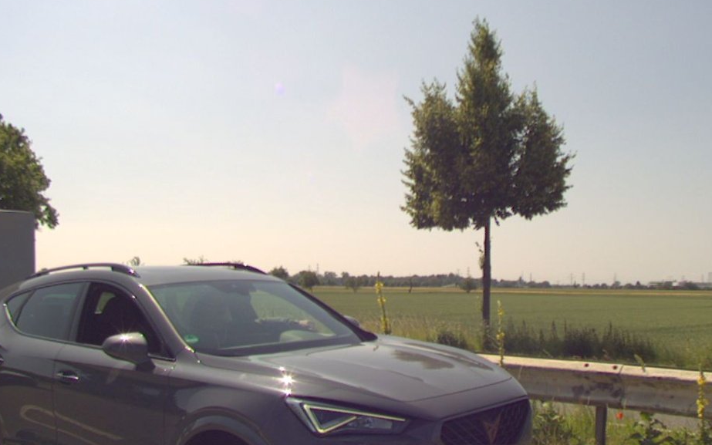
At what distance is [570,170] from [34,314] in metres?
18.9

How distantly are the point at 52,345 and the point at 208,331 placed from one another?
119 centimetres

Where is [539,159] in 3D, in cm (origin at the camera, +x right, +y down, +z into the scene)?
(516, -172, 2193)

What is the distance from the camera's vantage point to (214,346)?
13.9ft

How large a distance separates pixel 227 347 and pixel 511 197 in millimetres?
18839

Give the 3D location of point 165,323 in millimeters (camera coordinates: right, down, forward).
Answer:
(-1400, 719, 5581)

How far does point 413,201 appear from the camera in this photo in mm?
25599

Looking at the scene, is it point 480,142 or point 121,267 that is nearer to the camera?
point 121,267

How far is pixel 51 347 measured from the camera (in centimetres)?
468

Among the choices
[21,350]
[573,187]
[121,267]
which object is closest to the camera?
[21,350]

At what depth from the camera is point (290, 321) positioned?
530 cm

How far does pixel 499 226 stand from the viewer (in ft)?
77.5

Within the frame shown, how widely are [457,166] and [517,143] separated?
2.41 m

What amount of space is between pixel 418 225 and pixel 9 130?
113 ft

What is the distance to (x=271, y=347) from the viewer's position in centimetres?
421

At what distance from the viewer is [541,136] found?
75.1 feet

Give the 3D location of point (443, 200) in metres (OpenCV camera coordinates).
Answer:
(2.57, -0.61, 22.85)

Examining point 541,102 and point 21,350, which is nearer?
point 21,350

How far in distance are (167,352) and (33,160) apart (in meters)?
44.3

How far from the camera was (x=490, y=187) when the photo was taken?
21979mm

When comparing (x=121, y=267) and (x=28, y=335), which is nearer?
(x=28, y=335)

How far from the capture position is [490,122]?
22518 mm

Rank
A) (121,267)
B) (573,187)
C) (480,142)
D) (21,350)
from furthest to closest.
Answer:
(573,187) → (480,142) → (121,267) → (21,350)
